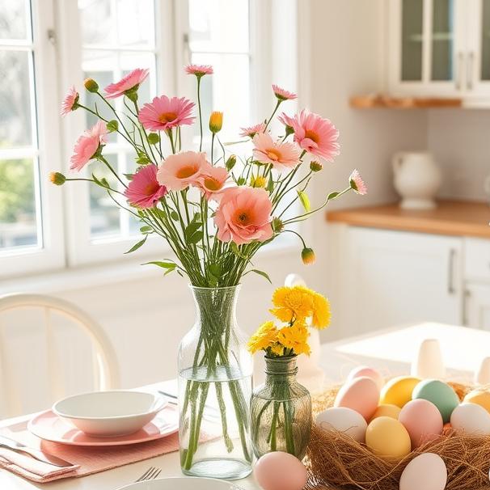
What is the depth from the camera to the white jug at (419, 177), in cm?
387.9
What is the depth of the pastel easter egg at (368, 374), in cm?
159.3
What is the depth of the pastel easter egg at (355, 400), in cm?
143.4
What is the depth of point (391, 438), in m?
1.33
